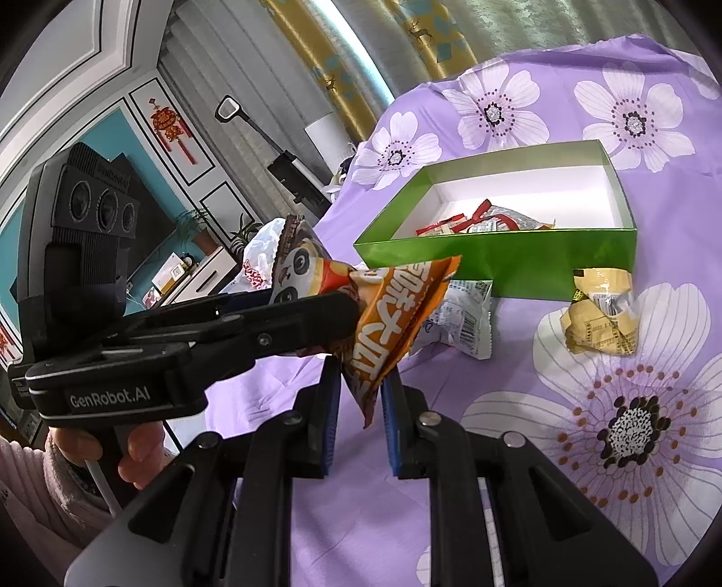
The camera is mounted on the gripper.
Operator: How far does the green box located at (541, 257) sit from the crumpled yellow packet located at (600, 316)?
Robot: 6.7 cm
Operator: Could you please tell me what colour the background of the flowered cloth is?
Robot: The background of the flowered cloth is light purple.
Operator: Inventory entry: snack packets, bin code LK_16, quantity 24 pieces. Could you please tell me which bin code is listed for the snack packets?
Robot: The bin code listed for the snack packets is LK_16.
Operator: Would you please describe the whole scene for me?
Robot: A black gripper device is holding an orange snack packet above a surface covered with a floral cloth. Behind it is an open box with some packets inside, and a couple more packets lie in front of the box. A hand grips another black device on the left, and curtains and a room with wall decorations are visible in the background.
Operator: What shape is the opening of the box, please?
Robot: The opening of the box is rectangular.
